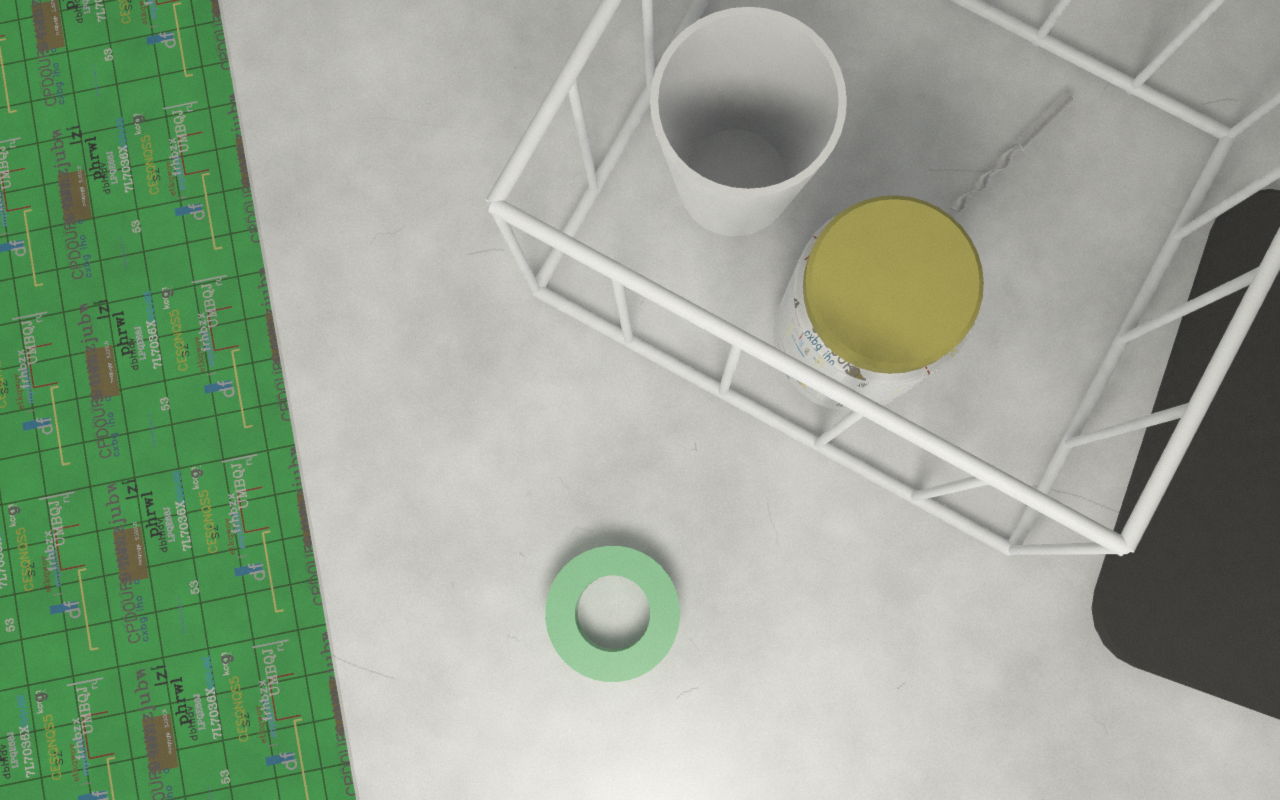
Input: how about the cup near 746,115, is it farther than 30 centimetres from the camera
Output: yes
Input: how about the surface at 971,309, is it farther than 30 centimetres from the camera
Output: yes
Input: how about the surface at 706,62, is it farther than 70 centimetres from the camera
Output: no
Input: how about the surface at 1071,551, is it farther than 20 centimetres from the camera
Output: yes
